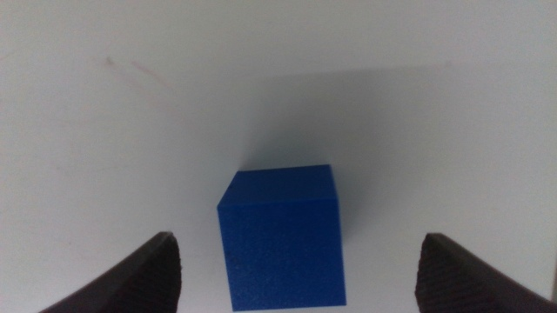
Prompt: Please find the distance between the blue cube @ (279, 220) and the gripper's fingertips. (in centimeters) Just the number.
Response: 4.1

